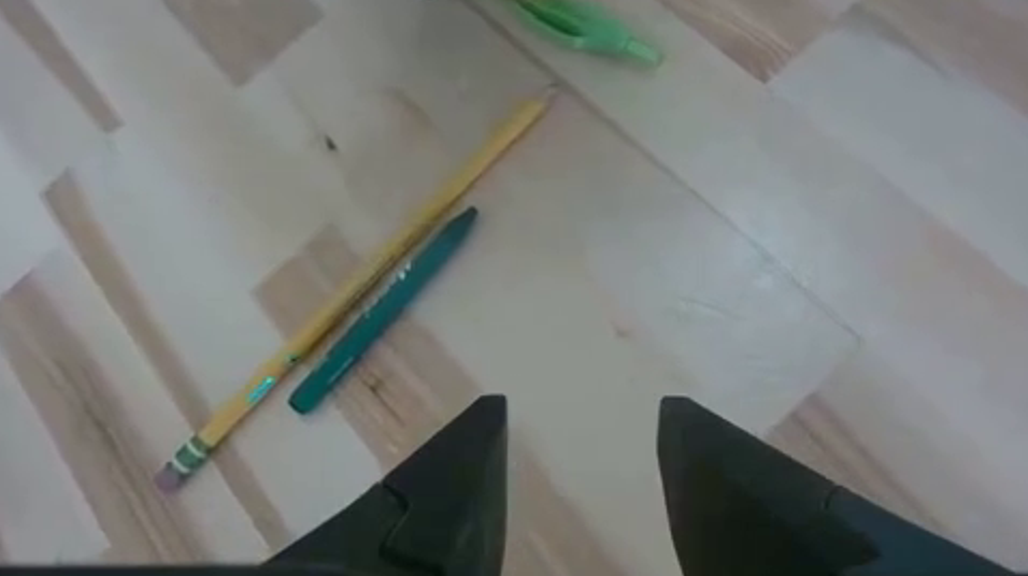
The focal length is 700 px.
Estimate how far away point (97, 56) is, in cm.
29.5
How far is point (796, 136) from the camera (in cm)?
22.7
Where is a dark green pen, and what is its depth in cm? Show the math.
Position in the image: (383, 314)
Endpoints: (295, 411), (472, 209)
Size in pixels = √((472 - 295)² + (411 - 209)²) = 269 px
Real size ≈ 8.9 cm
Depth = focal length · real size / size in pixels = 700 · 8.9 / 269 = 23.2 cm
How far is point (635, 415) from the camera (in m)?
0.213
